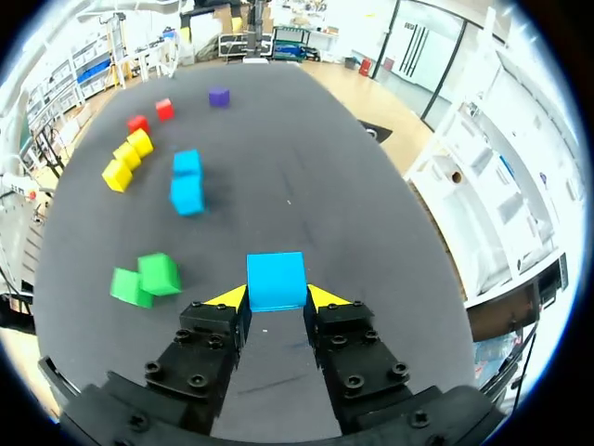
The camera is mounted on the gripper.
Operator: To reach the yellow cube at (139, 138), does the blue cube at (277, 283) need to go left or right, judging by the image?
Robot: left
Operator: Taking the blue cube at (277, 283) as reference, does the green cube at (126, 290) lie to the right or left of it in the picture?
Robot: left
Operator: Would a robot that picked up the yellow cube at (139, 138) and carried it to the blue cube at (277, 283) need to move it farther from the camera or closer to the camera?
Robot: closer
Operator: To end up at the green cube at (126, 290), does the yellow cube at (139, 138) have to move farther from the camera or closer to it?
Robot: closer
Operator: In the camera image, is the yellow cube at (139, 138) up or down from the blue cube at (277, 283)?
Robot: up
Operator: Quick one: the blue cube at (277, 283) narrower than 0.01 meters? Reply YES or NO.
Robot: NO
